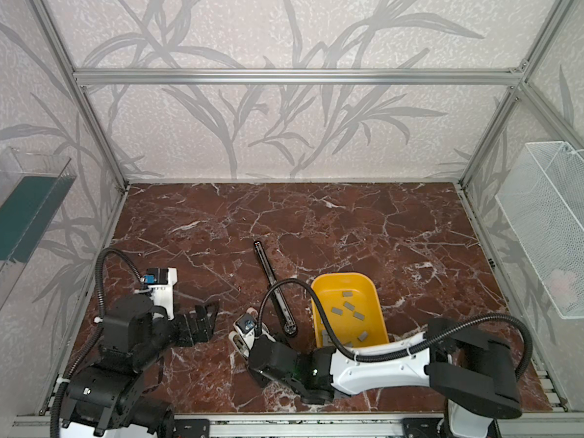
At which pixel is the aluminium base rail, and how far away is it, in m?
(190, 435), 0.747 m
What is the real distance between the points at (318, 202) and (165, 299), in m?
0.666
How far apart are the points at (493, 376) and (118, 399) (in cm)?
48.7
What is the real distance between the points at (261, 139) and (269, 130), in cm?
4.4
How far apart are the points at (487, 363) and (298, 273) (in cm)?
58.2
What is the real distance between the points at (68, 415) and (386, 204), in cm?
99.9
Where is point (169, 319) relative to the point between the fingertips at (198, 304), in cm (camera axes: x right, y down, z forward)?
-2.8, -0.1, -10.1
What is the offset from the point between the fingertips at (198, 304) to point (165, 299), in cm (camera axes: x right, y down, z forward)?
-3.9, -3.3, -9.4
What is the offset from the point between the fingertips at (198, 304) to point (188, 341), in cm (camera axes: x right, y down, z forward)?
0.3, 3.9, -10.1
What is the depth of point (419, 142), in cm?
117.3
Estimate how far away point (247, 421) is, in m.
0.789
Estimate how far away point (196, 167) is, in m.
1.239
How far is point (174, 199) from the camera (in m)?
1.193
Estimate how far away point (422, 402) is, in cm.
81.1
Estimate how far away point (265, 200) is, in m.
1.195
